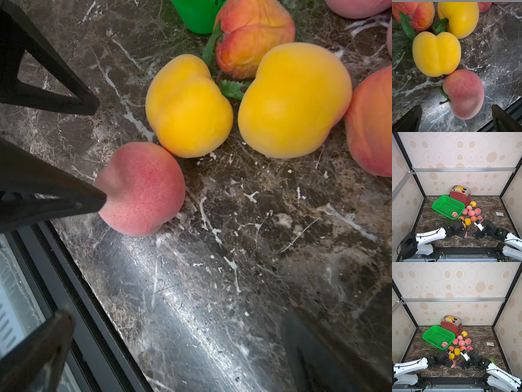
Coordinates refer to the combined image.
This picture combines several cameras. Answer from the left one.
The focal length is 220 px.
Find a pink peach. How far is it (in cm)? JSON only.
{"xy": [143, 188], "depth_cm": 17.4}
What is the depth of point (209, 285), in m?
0.208
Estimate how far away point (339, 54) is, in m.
0.219
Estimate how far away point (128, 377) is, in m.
0.212
